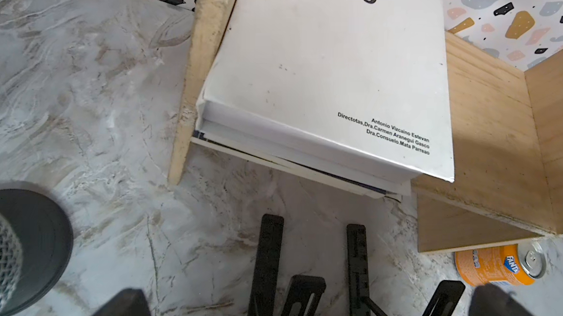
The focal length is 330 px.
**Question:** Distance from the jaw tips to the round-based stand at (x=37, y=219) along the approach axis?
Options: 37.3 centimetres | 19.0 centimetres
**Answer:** 19.0 centimetres

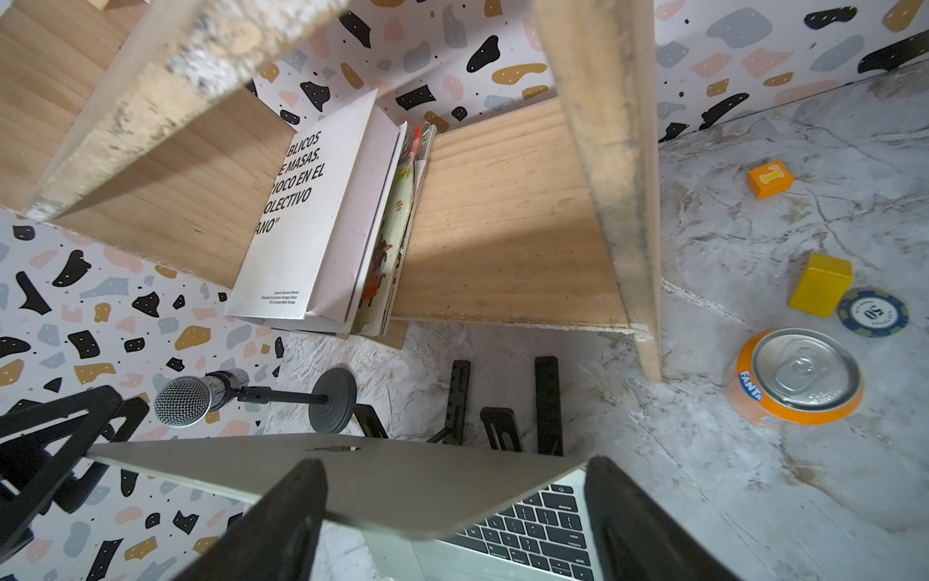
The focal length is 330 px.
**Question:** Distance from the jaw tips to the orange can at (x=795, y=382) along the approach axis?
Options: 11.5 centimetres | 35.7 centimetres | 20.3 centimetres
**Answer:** 11.5 centimetres

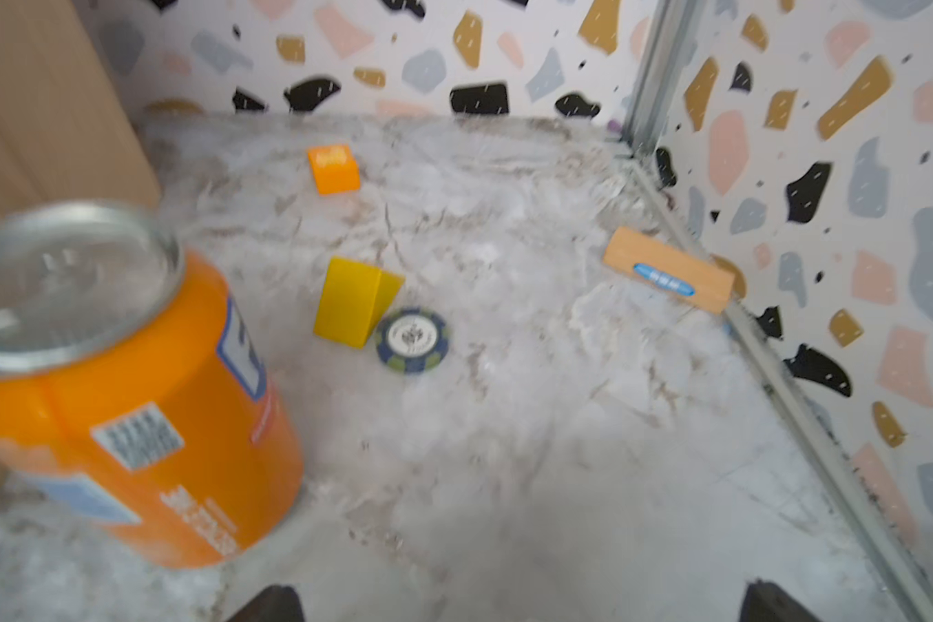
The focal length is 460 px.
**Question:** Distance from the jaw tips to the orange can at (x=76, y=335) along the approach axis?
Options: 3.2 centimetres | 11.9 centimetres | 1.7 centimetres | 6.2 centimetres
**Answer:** 3.2 centimetres

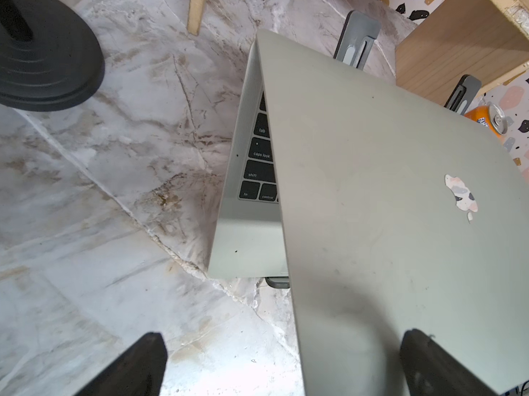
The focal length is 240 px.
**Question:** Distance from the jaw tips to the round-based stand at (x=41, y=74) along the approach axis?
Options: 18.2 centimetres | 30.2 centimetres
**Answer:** 18.2 centimetres

